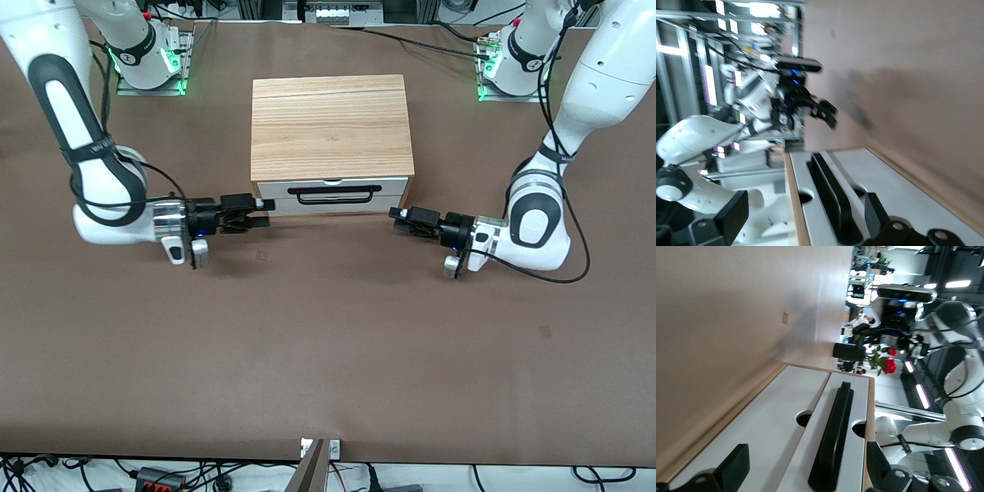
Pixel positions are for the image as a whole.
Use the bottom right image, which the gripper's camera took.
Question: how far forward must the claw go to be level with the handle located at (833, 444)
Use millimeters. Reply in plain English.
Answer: The approach depth from the fingertips to the handle located at (833, 444) is about 51 mm.

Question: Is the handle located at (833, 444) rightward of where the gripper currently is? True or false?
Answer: True

